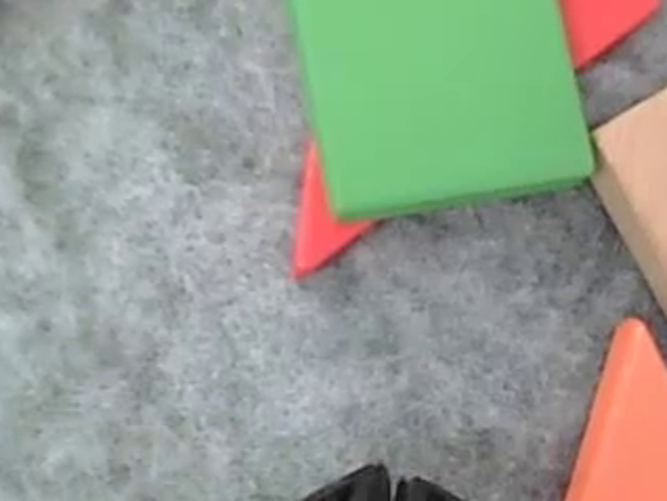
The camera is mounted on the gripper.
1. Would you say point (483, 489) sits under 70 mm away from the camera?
Nope
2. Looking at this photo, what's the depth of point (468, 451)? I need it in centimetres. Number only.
13.4
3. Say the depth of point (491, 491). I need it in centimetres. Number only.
13.4
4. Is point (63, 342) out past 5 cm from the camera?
Yep
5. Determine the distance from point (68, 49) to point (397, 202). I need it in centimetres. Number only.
5.1
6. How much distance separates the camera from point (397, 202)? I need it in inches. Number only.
4.8
